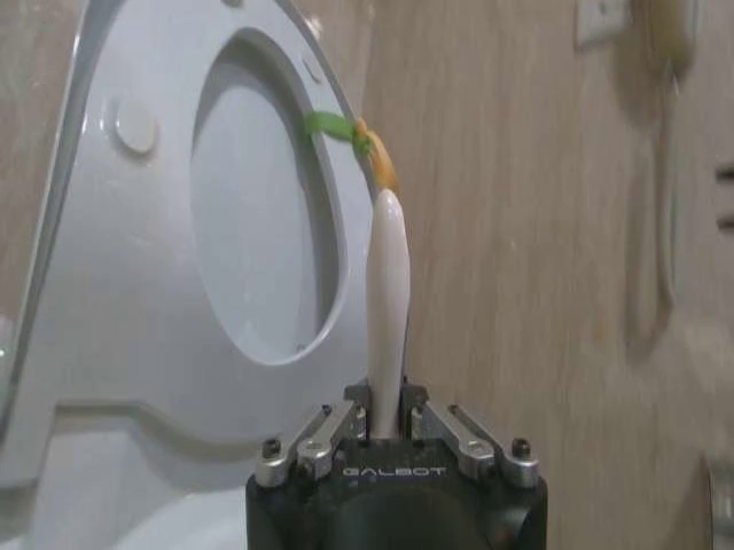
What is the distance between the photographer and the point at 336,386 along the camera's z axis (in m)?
0.459

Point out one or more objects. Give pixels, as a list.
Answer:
- lid (138, 299)
